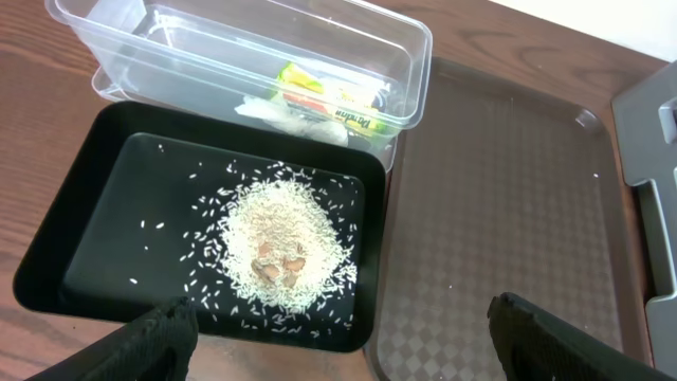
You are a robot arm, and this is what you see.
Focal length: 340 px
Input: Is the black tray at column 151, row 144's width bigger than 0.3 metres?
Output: no
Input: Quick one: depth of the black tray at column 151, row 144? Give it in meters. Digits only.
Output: 0.343
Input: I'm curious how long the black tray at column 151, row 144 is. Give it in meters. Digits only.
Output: 0.271
